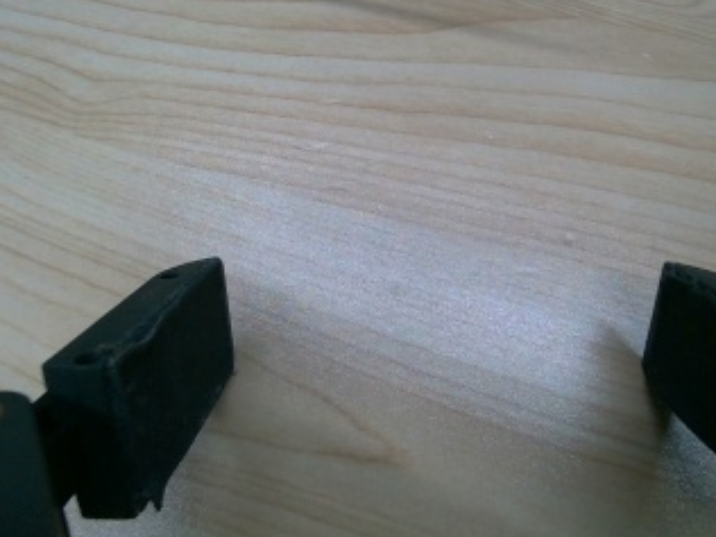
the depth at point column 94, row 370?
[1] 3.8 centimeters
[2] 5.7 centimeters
2
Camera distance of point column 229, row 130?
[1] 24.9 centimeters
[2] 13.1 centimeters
2
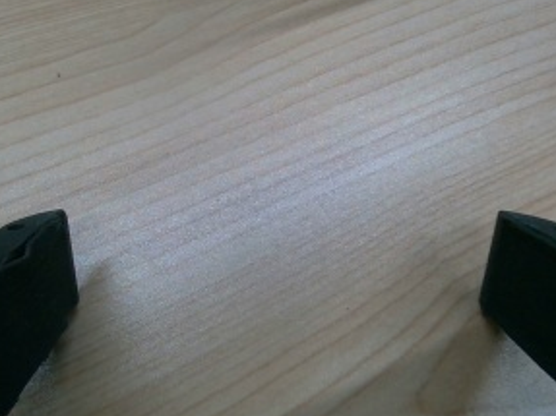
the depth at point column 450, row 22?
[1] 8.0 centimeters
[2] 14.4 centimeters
2
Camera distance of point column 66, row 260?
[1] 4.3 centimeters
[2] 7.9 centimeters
2
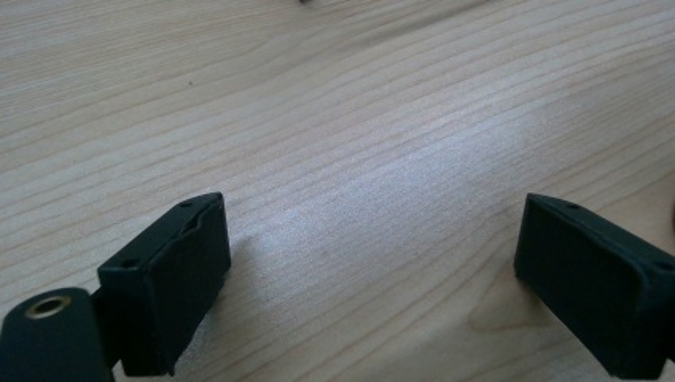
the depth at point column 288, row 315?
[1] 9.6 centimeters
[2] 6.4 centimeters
1
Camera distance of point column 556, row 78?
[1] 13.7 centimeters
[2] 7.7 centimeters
1
